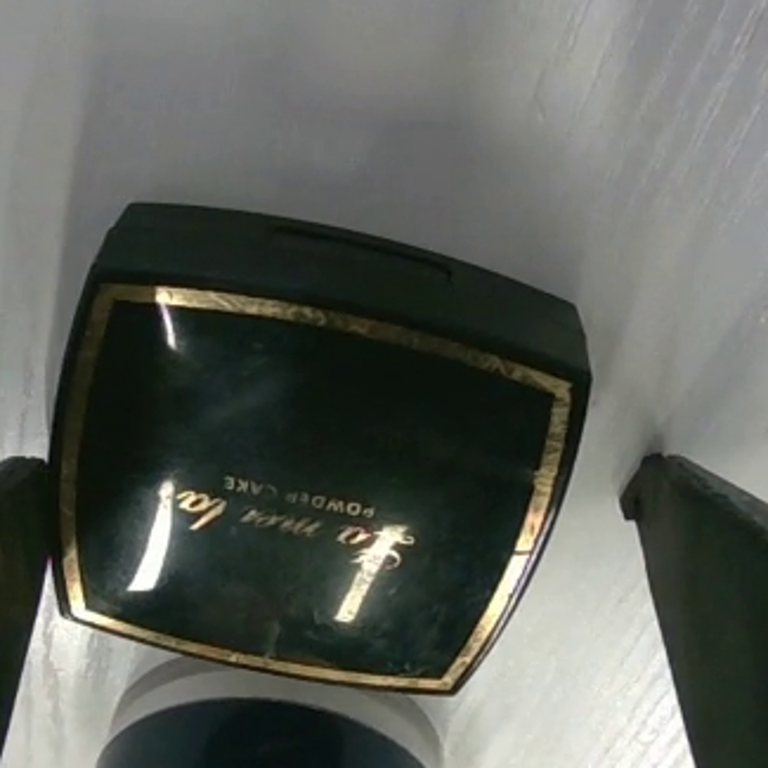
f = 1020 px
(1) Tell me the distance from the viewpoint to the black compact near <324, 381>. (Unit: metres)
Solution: 0.124 metres
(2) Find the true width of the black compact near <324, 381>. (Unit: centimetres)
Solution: 6.5 centimetres
